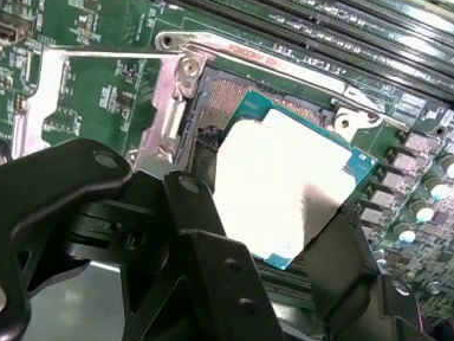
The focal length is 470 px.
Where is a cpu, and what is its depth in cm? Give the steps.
Pixel: (277, 193)
Opposite edges: (216, 153), (332, 215)
Apparent size = √((332 - 216)² + (215 - 153)²) = 132 px
Actual size ≈ 4.3 cm
Depth = focal length · actual size / apparent size = 470 · 4.3 / 132 = 15.3 cm
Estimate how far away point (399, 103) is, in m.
0.202
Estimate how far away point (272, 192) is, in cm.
14.6
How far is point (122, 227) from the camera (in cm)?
10.5
